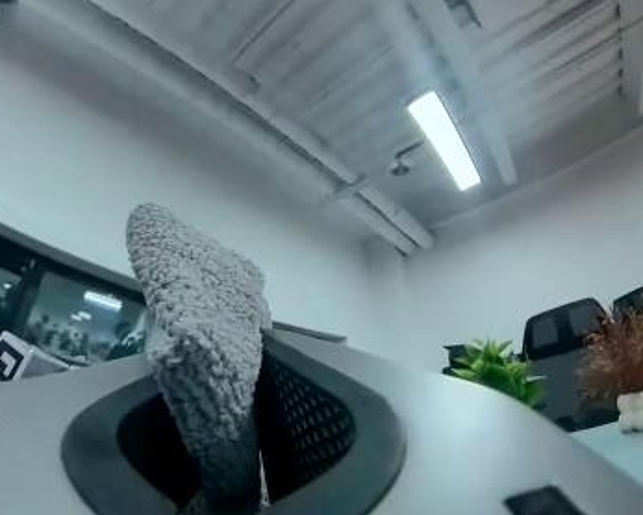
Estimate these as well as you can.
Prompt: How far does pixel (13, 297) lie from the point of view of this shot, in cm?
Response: 103.8cm.

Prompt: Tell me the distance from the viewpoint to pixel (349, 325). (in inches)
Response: 129.2in.

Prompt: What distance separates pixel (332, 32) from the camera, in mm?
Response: 1766mm.

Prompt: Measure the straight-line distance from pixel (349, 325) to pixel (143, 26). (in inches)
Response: 130.9in.

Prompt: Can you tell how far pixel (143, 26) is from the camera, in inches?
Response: 40.8in.

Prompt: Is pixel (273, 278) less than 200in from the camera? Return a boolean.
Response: True

